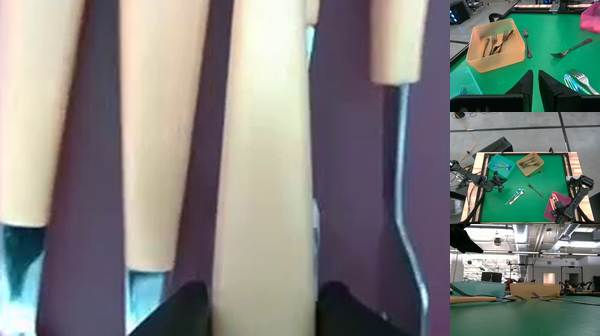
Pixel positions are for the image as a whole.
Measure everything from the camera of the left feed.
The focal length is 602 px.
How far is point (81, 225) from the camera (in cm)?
13.0
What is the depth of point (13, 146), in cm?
11.6
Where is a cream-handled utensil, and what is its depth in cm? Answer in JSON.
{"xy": [263, 206], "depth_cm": 9.3}
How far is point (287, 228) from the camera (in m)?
0.093
